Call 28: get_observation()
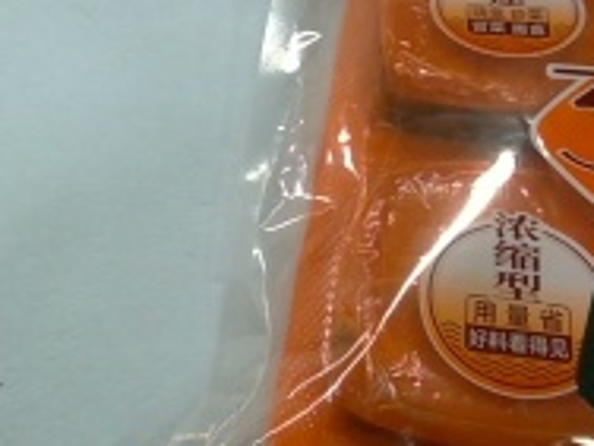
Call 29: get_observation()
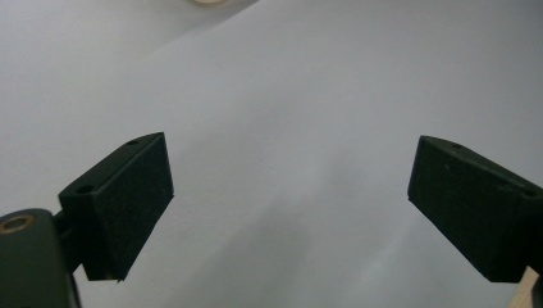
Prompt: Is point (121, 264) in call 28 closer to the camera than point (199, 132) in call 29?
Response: yes

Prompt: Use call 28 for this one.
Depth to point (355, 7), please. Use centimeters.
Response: 19.0 cm

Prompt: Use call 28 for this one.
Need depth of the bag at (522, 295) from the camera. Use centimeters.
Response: 12.8 cm

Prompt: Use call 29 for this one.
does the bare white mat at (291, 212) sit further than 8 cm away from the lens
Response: yes

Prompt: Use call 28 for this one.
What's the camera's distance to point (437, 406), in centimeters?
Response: 12.2 cm

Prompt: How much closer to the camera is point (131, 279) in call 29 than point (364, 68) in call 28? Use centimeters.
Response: 3.2 cm

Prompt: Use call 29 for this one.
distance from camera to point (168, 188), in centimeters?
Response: 9.9 cm

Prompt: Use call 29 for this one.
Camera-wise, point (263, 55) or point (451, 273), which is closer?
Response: point (451, 273)

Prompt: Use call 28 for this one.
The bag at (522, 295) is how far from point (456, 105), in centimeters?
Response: 4.8 cm

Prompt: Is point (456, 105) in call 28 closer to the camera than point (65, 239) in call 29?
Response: no

